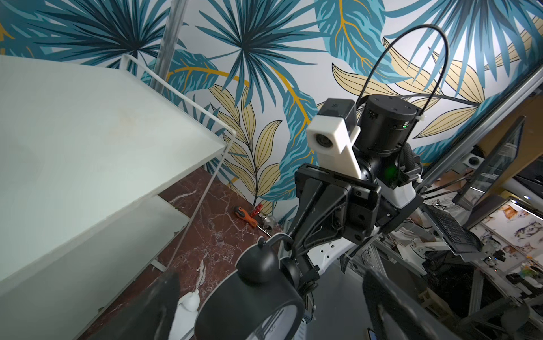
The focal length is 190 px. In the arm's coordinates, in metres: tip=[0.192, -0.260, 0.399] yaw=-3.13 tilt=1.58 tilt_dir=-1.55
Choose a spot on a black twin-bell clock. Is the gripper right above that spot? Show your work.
Black twin-bell clock: pixel (249, 309)
Going straight down, the gripper lands at: (223, 333)
Offset right in the image ≈ 0.014 m
Offset up in the image ≈ 0.017 m
Image right, in the arm's axes = (cos(yaw), sin(yaw)) = (cos(-3.13), sin(-3.13)) = (-1.000, -0.012)
Image up, in the arm's axes = (-sin(yaw), cos(yaw)) = (0.012, -1.000)
Move = offset right × image right + offset up × image up = 0.014 × (-1.000, -0.012) + 0.017 × (0.012, -1.000) = (-0.014, -0.017) m
Goal = tip + move = (0.192, -0.260) + (-0.014, -0.017) = (0.178, -0.277) m
Length of the move = √((-0.014)² + (-0.017)²) = 0.022 m
Lined up (within 0.02 m)? 0.022 ≥ 0.02, so no
